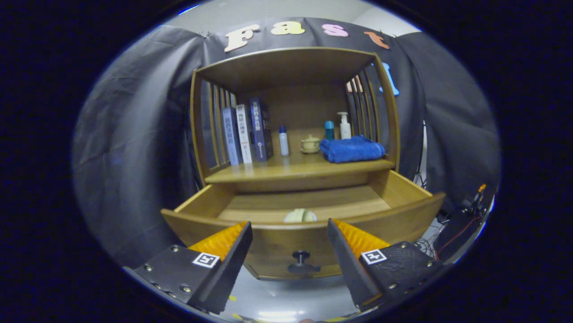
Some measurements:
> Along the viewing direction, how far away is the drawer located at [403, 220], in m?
about 0.156 m
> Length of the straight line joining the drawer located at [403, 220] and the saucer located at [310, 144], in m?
about 0.457 m
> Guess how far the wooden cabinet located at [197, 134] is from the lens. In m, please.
about 0.335 m
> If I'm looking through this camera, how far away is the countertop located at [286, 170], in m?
about 0.386 m
